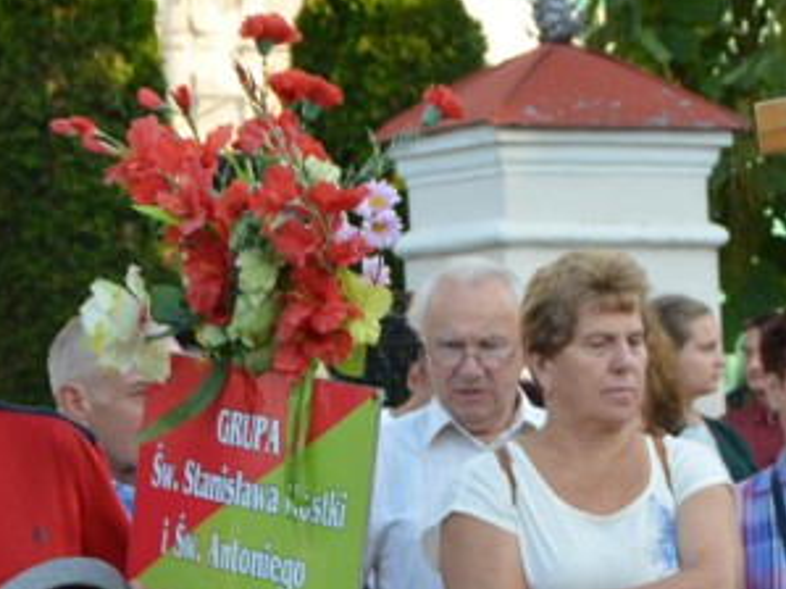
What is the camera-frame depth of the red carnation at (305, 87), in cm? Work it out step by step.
Edge pixels: (267, 82), (343, 96)
Actual size across the view ≈ 13.3 cm
Apparent size = √((343 − 267)² + (96 − 82)²) = 77 px
Focal length ≈ 3020 px
Depth = focal length × actual size ÷ apparent size = 3020 × 13.3 ÷ 77 = 521.6 cm
